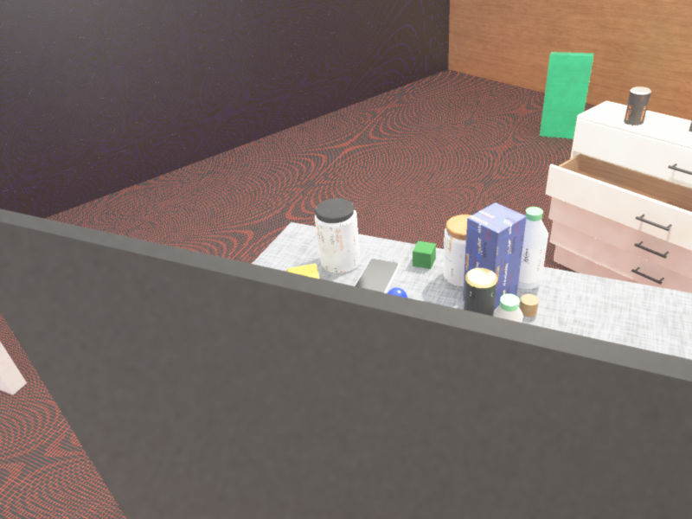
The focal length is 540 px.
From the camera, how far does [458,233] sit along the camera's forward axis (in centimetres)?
104.1

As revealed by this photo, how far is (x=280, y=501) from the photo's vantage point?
693mm

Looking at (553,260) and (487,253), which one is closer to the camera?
(487,253)

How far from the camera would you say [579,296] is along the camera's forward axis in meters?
1.059

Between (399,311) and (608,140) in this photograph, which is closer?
(399,311)

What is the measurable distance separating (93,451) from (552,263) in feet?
6.783

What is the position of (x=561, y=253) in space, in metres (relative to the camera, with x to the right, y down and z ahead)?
(0.946, -0.028, 2.380)

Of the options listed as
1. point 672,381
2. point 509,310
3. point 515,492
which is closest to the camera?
point 672,381

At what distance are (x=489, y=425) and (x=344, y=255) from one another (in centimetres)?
73.7

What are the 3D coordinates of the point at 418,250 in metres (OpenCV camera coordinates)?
(0.154, -0.019, 1.160)

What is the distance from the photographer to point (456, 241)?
105.1 cm

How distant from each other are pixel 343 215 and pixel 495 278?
341 millimetres

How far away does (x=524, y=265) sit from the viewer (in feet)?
3.481

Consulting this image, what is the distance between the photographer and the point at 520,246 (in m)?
0.985

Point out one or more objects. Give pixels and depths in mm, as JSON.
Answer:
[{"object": "jar", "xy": [337, 235], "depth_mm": 1122}, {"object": "cylinder", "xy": [528, 304], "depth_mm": 1009}, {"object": "bottle", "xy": [533, 250], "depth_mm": 1035}, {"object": "phone", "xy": [378, 275], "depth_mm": 1156}]

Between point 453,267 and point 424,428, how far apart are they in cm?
64.0

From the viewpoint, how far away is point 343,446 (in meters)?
0.554

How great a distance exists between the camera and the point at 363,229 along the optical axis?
2799 mm
